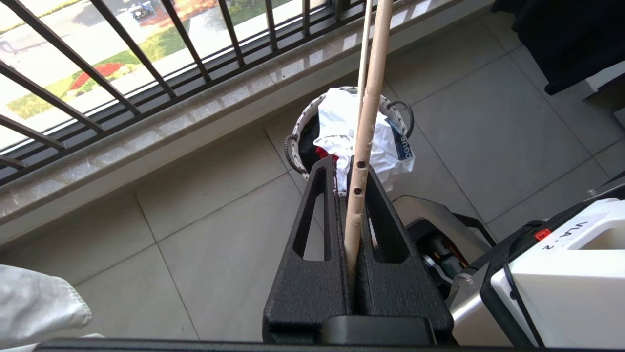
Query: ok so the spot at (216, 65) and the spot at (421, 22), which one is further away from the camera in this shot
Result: The spot at (421, 22) is more distant.
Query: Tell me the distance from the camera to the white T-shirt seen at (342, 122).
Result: The white T-shirt seen at (342, 122) sits about 97.0 centimetres away.
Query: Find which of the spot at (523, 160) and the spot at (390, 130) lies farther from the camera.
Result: Farther: the spot at (523, 160)
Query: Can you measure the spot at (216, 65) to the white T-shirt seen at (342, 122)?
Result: I get 47.3 centimetres.
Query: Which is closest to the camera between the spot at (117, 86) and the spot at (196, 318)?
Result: The closer one is the spot at (117, 86).
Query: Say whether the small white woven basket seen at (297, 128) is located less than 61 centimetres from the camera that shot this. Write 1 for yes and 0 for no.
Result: 0
